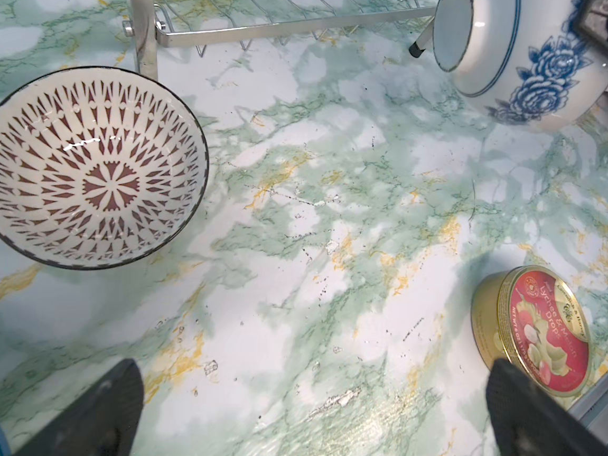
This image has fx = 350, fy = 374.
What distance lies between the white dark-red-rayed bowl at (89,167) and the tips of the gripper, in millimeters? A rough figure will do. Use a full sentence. The white dark-red-rayed bowl at (89,167) sits 210 mm from the gripper's fingertips.
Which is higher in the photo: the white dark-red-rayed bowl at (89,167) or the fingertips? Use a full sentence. The white dark-red-rayed bowl at (89,167) is higher in the photo.
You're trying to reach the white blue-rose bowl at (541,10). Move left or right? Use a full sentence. The white blue-rose bowl at (541,10) lies to the gripper's right.
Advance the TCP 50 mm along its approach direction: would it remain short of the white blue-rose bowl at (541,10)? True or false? True.
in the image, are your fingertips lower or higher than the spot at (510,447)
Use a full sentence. In the image, the fingertips appear higher than the spot at (510,447).
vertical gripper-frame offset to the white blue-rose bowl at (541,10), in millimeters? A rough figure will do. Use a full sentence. To line the gripper up with the white blue-rose bowl at (541,10) in its own frame, it must move 78 mm up.
